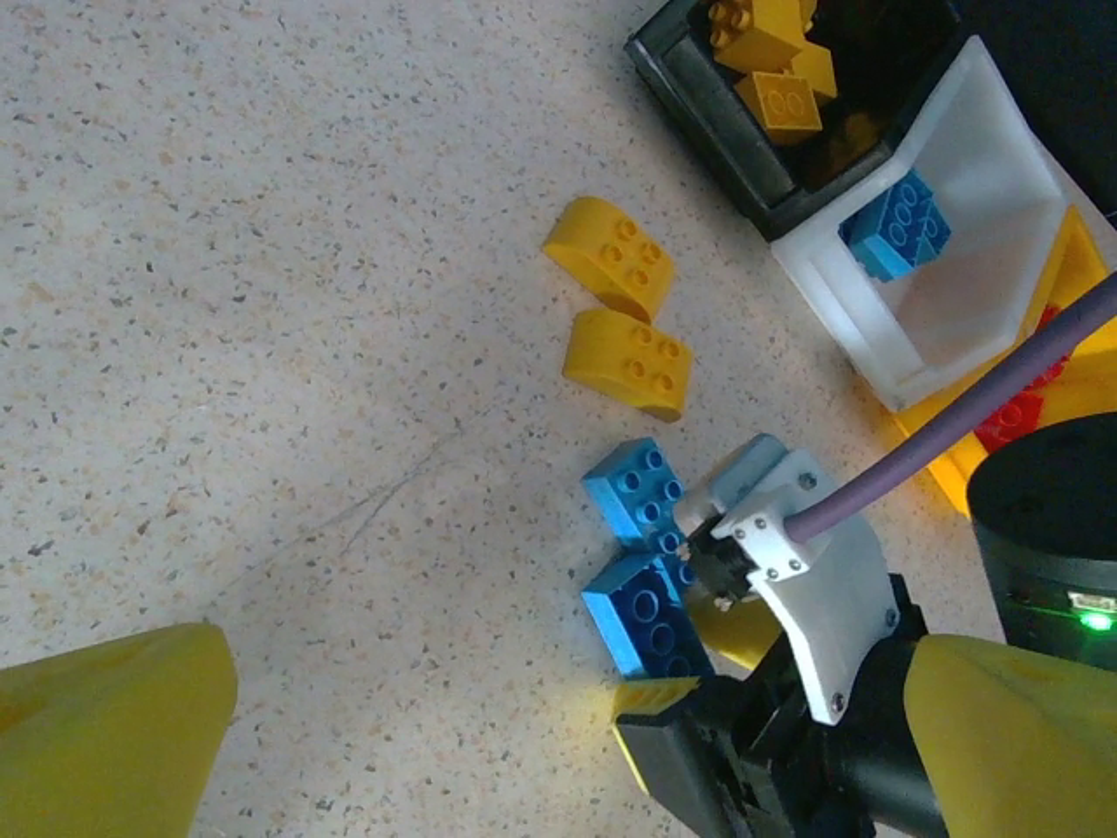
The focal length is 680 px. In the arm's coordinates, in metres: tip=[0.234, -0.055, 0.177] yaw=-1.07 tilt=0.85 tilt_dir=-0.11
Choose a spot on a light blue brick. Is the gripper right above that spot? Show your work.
Light blue brick: at (634, 601)
Where the gripper would land: (304, 596)
Error right in the image ≈ 0.124 m
Error up in the image ≈ -0.004 m
Image right, in the arm's axes = (cos(yaw), sin(yaw)) = (cos(-1.07), sin(-1.07)) = (0.480, -0.877)
Image up, in the arm's axes = (-sin(yaw), cos(yaw)) = (0.877, 0.480)
Move = error right * image right + error up * image up = 0.124 * (0.480, -0.877) + (-0.004) * (0.877, 0.480) = (0.056, -0.111) m
Target = tip + move = (0.234, -0.055) + (0.056, -0.111) = (0.290, -0.166) m
Length of the move = sqrt(0.056^2 + (-0.111)^2) = 0.124 m
Lined up (within 0.02 m)? 0.124 >= 0.02, so no
